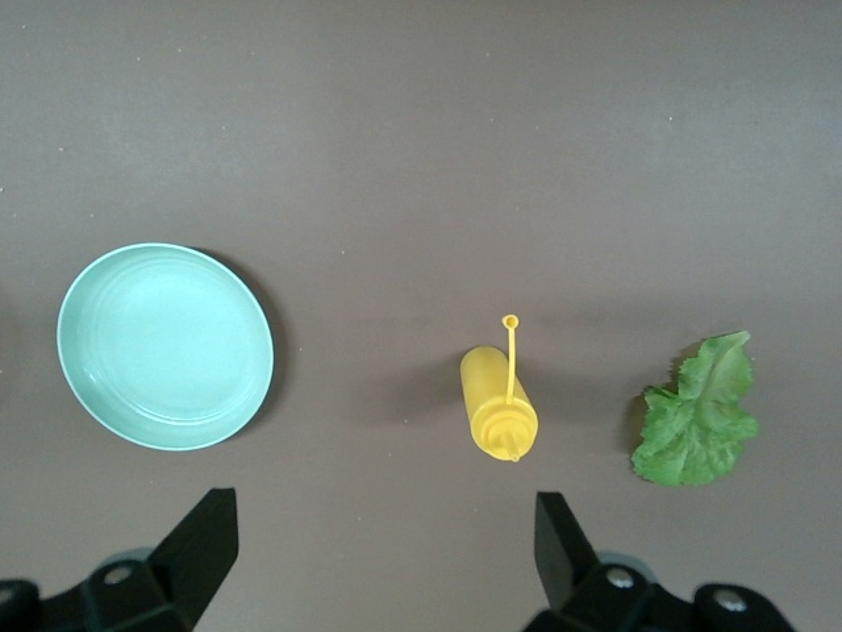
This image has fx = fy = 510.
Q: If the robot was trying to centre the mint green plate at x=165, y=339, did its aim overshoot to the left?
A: no
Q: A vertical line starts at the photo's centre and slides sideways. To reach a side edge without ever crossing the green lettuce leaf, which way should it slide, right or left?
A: left
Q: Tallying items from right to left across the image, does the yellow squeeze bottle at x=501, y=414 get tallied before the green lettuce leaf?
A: no
